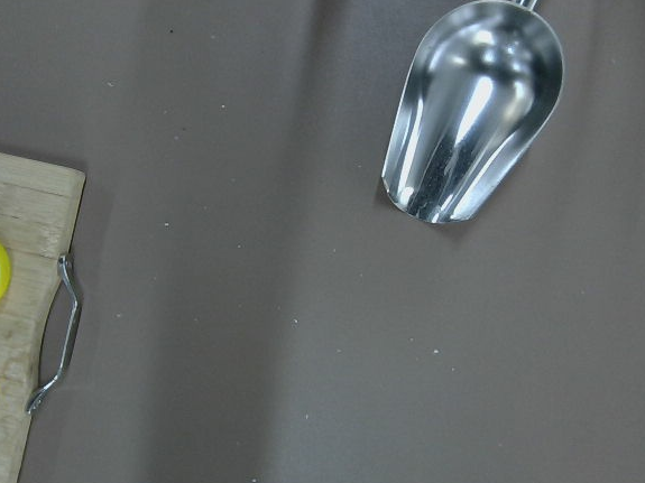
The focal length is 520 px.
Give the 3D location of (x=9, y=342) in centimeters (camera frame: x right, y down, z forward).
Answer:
(-21.9, 7.1, 36.0)

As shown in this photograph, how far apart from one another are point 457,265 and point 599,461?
6.76 inches

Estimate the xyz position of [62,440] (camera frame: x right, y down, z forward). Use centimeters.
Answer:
(-19.0, 14.6, 37.5)

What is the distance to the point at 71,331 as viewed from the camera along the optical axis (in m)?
0.372

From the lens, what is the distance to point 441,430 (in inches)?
14.56

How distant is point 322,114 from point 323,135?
1.5 cm

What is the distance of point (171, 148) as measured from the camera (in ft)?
1.245

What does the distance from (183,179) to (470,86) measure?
0.693ft

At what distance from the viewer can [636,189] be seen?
37.2 cm

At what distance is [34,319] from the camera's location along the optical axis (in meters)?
0.361

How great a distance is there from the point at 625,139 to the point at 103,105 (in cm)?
37.9

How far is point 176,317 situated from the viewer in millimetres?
376

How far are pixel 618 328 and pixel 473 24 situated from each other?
235 mm

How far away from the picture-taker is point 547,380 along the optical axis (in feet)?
1.212

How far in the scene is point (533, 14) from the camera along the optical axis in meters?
0.326

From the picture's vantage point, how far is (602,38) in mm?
376

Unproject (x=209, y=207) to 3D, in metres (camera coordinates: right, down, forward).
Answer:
(-0.083, -0.025, 0.378)

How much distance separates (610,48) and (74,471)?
495mm
